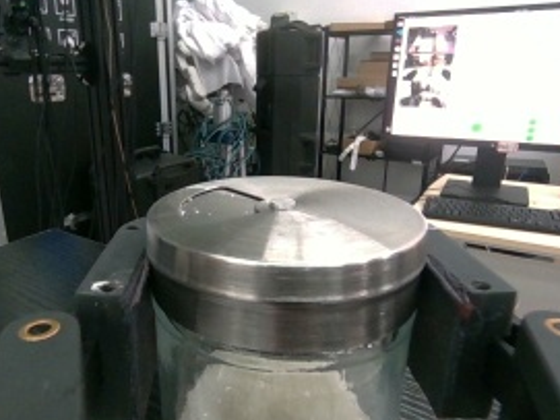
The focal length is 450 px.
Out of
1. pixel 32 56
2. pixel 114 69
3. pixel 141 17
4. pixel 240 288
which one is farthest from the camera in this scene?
pixel 141 17

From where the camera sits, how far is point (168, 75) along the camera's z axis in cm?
237.9

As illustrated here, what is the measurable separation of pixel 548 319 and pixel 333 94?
9.813 ft

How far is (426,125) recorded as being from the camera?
1361 mm

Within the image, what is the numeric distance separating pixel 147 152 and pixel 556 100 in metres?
1.690

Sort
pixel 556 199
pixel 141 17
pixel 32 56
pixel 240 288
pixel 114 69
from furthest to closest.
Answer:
pixel 141 17 → pixel 556 199 → pixel 114 69 → pixel 32 56 → pixel 240 288

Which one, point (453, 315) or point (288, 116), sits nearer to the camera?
point (453, 315)

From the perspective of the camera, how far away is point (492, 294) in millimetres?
73

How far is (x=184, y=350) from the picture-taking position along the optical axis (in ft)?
0.237

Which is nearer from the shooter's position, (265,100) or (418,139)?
(418,139)

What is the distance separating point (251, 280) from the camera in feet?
0.210

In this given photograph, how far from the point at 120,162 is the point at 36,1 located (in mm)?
452

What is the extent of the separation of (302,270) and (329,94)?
3028 millimetres

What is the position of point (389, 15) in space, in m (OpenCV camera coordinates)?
(0.658, -1.184, 2.852)

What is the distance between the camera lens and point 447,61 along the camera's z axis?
1.308 metres

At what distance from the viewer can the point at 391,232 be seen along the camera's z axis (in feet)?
0.252

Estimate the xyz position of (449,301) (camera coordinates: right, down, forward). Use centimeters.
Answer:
(2.7, 1.5, 7.6)

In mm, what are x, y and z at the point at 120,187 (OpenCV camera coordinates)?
(-468, -66, 1279)

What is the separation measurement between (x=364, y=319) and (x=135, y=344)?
0.036m

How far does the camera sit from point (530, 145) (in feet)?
4.146

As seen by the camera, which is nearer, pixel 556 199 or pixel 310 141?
pixel 556 199

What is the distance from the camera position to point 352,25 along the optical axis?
280.1cm

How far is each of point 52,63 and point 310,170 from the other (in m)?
1.576
